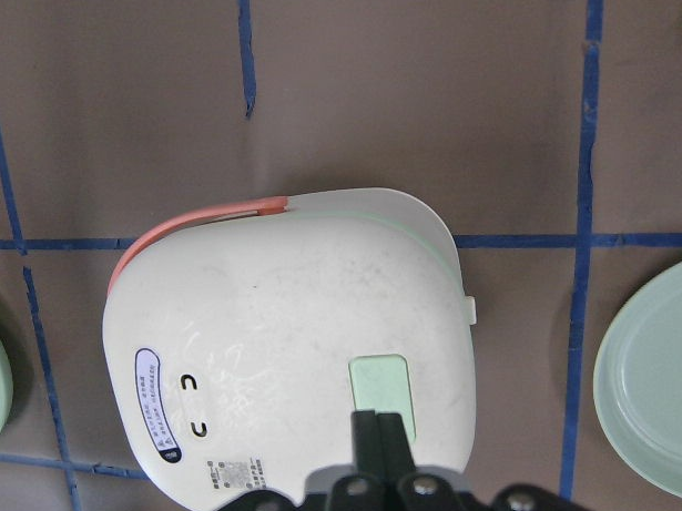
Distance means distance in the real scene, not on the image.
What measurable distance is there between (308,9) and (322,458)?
0.989 feet

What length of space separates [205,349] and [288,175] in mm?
195

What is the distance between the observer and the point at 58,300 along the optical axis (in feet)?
1.59

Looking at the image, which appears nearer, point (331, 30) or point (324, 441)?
point (324, 441)

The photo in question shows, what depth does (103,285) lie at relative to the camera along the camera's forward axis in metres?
0.47

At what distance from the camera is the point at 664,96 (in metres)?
0.33

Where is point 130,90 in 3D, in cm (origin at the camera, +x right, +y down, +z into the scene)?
(-17.0, -13.3, 41.3)

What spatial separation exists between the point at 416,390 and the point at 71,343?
0.40m

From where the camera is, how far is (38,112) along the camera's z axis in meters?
0.44

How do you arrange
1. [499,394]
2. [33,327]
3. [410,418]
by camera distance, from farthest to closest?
[33,327] > [499,394] > [410,418]

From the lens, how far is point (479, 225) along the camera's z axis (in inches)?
15.00

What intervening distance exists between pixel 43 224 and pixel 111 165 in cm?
9.4

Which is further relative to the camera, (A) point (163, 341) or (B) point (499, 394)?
(B) point (499, 394)

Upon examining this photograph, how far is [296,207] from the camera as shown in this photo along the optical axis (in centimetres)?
27.7

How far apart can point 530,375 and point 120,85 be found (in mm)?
401

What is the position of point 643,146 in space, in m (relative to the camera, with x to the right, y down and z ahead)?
(0.205, -0.073, 0.344)

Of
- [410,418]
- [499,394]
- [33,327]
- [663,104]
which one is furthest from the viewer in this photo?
[33,327]

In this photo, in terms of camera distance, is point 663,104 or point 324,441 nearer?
point 324,441

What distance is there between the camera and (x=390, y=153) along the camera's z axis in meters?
0.38

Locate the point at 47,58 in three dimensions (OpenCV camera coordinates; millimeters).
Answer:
(-243, -163, 422)

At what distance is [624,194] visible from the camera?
35.4 cm

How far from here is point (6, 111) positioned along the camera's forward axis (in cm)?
44.3

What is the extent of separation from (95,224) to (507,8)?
0.37m
